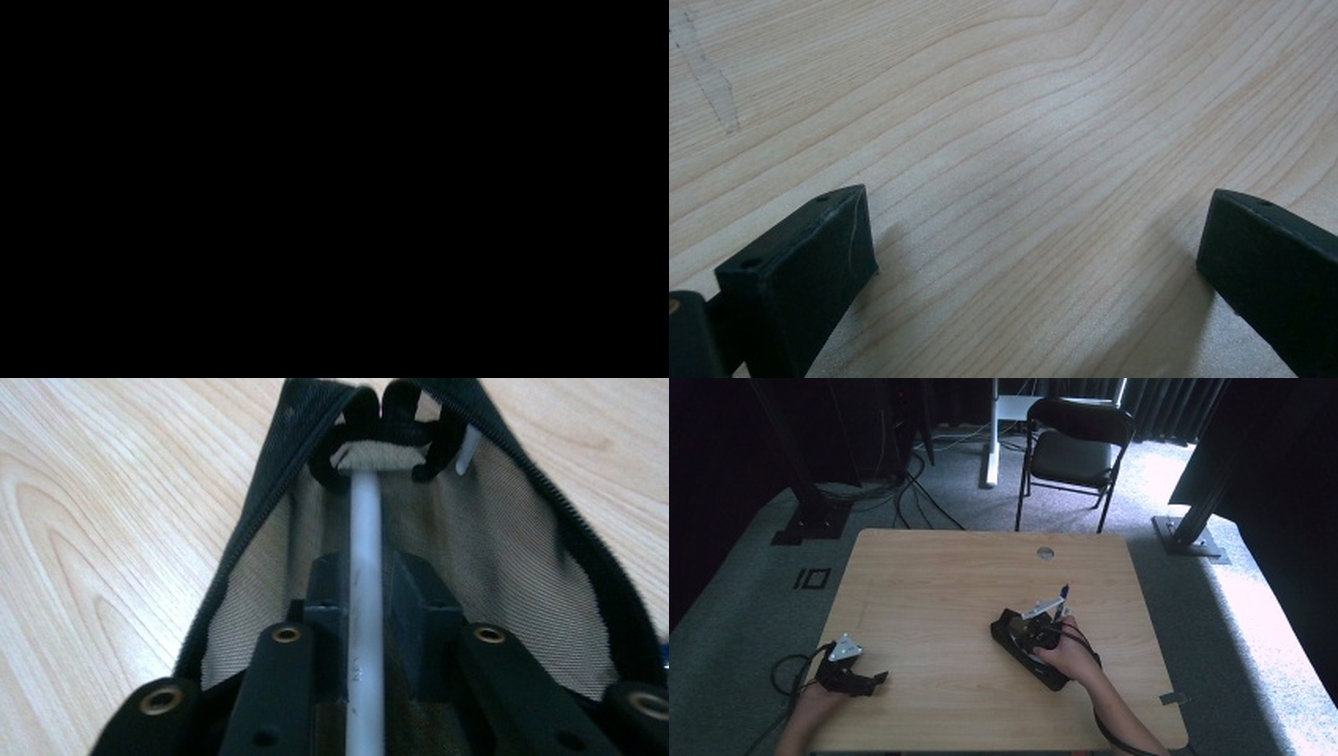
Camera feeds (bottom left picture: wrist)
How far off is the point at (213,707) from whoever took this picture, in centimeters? Estimated at 6.4 centimeters.
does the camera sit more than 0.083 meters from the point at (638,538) Yes.
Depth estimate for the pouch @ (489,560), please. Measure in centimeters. Roughly 14.9 centimeters.
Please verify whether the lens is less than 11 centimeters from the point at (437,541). No.
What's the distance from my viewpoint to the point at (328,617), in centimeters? Roughly 7.5 centimeters.
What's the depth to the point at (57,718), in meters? Roughly 0.145 meters from the viewpoint.
